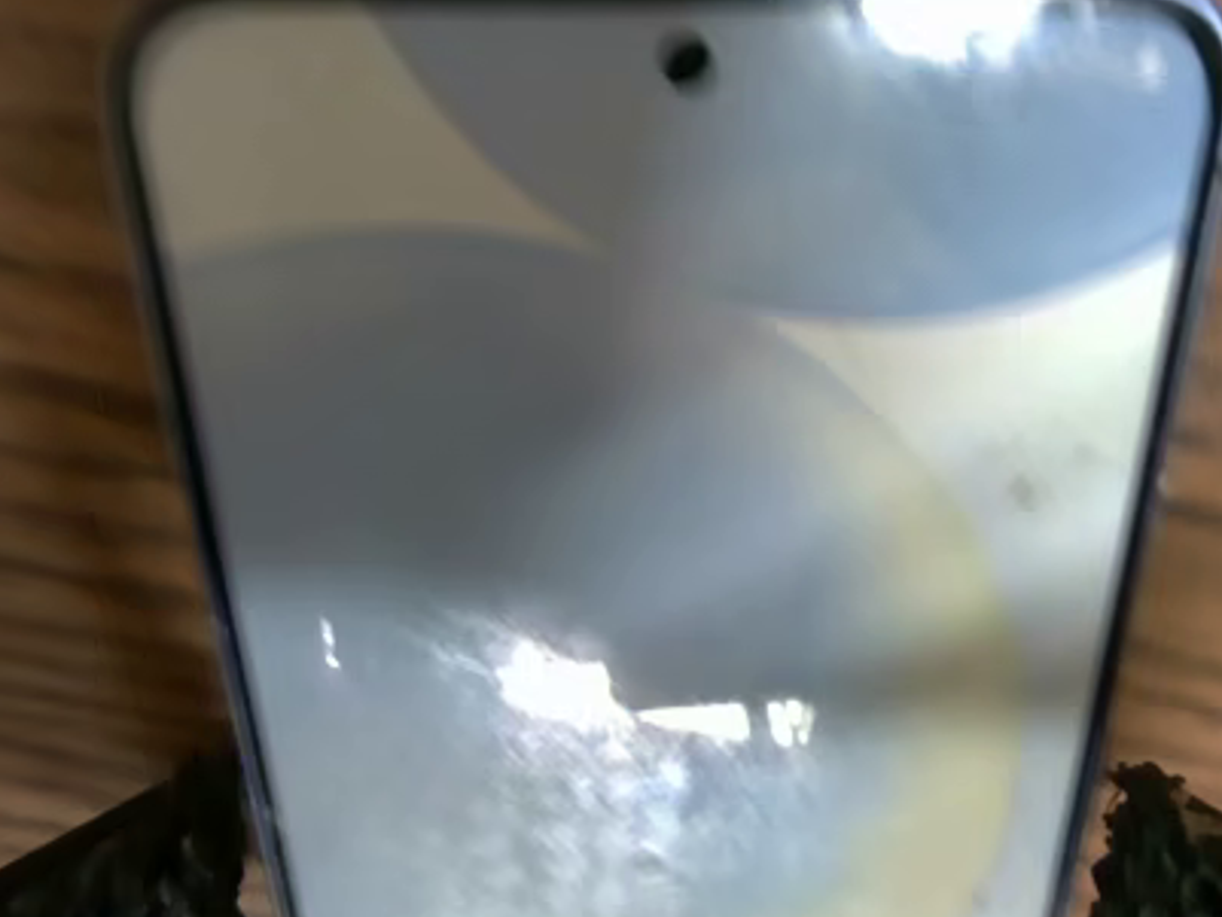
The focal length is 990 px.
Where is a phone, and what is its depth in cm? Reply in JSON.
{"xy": [668, 278], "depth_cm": 7.6}
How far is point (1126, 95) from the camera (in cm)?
7.3
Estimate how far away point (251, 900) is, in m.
0.102
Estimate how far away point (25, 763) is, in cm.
9.3
